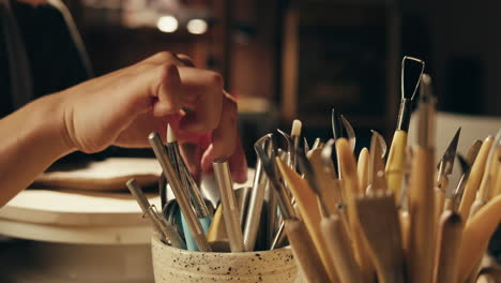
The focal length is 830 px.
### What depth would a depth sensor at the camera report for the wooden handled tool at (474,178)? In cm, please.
approx. 58.3 cm

